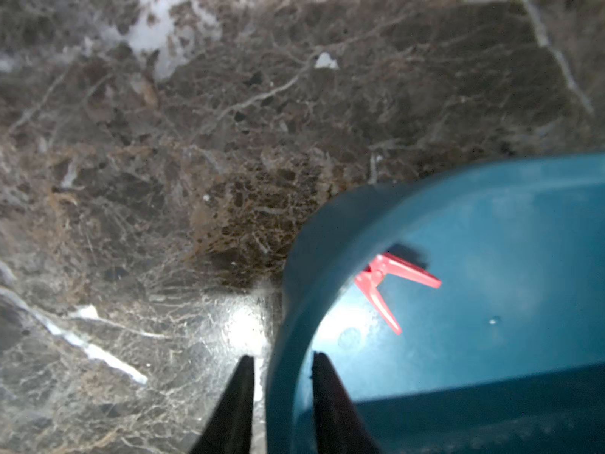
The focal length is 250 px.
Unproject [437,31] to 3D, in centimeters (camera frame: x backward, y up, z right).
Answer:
(-10.7, 7.4, 5.4)

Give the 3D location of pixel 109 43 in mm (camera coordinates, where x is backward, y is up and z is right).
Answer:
(-84, 62, -70)

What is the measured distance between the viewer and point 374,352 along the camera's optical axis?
0.441 feet

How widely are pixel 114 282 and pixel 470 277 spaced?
0.17m

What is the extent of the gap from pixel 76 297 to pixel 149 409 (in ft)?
0.21

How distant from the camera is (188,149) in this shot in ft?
0.32

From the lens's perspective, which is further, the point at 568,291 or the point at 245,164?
the point at 568,291

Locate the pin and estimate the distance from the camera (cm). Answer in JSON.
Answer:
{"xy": [382, 305], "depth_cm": 12.1}

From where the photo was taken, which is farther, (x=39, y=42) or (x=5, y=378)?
(x=5, y=378)

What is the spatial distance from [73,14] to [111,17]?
1.2 cm

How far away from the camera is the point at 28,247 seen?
0.310ft

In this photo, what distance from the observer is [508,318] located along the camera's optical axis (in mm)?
145

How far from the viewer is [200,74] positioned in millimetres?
93

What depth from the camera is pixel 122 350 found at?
11.2 centimetres

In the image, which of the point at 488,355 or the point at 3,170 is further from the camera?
the point at 488,355

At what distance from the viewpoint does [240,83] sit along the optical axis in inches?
3.80

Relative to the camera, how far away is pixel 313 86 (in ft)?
0.34

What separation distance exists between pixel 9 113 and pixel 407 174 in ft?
0.52
